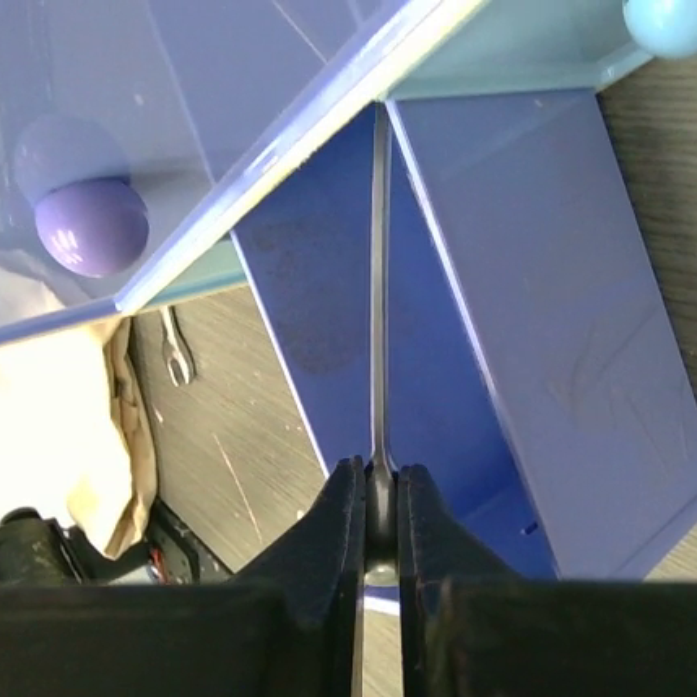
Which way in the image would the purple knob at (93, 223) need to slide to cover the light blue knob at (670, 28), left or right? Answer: right
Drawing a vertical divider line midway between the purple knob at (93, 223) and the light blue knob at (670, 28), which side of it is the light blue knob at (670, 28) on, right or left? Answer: right
